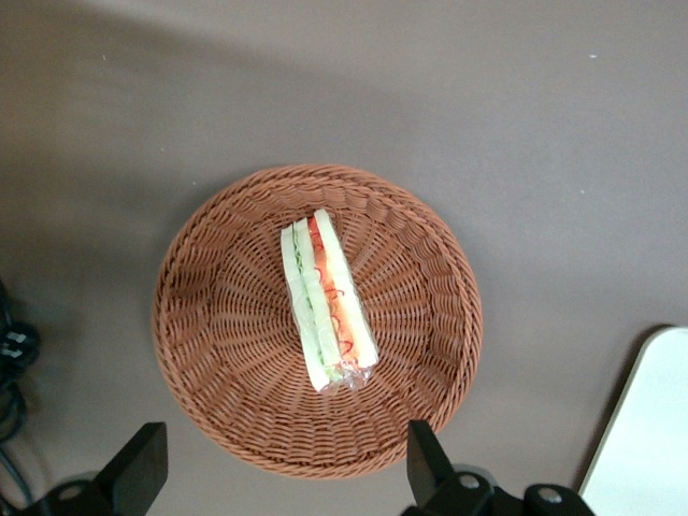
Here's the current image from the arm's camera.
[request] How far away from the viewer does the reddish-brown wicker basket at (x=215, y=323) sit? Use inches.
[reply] 16.3
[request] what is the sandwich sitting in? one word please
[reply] basket
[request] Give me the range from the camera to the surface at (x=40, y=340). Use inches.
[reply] 17.1
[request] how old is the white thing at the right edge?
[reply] can't tell from the photo
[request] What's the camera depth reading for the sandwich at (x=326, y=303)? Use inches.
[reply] 12.5
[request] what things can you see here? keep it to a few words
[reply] wrapped sandwich, wicker basket, white panel, black cable, gripper
